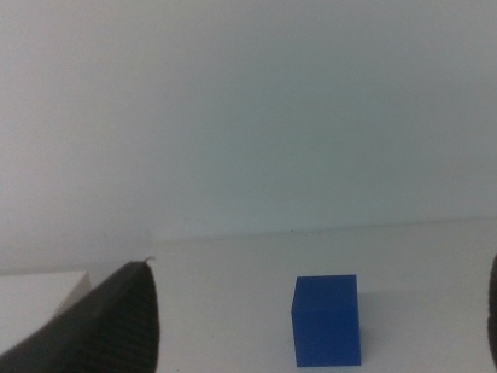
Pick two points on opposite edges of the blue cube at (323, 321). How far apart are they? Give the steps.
True span ~ 5.0 cm
Opposite edges: (292, 322), (359, 320)
Apparent span = sqrt((359 - 292)**2 + (322 - 320)**2) = 67 px
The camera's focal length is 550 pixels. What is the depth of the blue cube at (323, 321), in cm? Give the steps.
Depth = focal length * true span / apparent span = 550 * 5.0 / 67 = 41.0 cm
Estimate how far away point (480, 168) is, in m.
0.636
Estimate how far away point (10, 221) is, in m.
0.655
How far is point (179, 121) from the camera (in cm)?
61.8
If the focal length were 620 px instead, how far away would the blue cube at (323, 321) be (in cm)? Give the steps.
Depth = focal length * true span / apparent span = 620 * 5.0 / 67 = 46.3 cm
